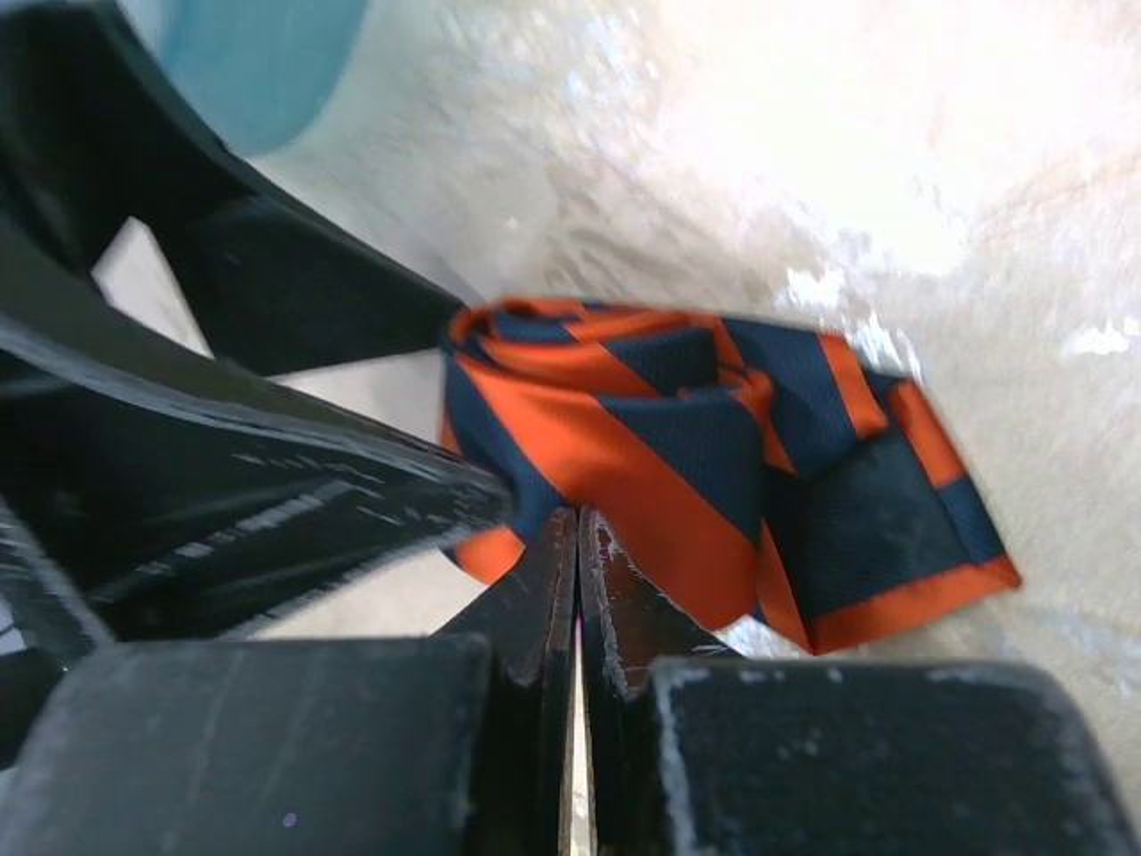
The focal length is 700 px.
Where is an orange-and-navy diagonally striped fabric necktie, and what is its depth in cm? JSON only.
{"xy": [781, 482], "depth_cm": 16.6}
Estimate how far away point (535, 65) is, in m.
0.214
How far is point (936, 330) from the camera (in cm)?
15.5
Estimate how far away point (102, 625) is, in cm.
11.9
